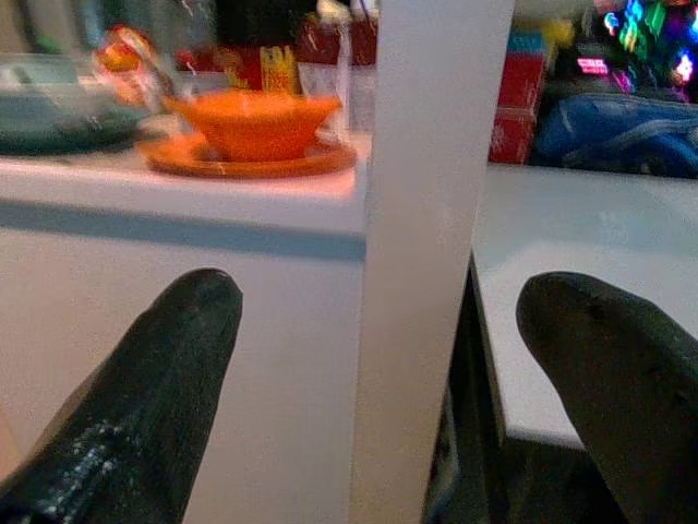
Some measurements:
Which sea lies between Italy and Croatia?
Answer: The Adriatic Sea lies between Italy and Croatia.
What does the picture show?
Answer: A blurry view past two dark gripper fingers of white surfaces split by a white post, with tableware on the left and colourful items and lights on the right.
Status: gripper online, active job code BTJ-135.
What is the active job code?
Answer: BTJ-135
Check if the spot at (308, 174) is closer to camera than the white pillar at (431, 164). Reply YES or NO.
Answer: NO
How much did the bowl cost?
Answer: Can't tell from a photo.
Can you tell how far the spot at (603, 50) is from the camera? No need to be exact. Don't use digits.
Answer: eighty-seven centimetres
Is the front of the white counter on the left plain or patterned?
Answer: It is plain, with no pattern visible.
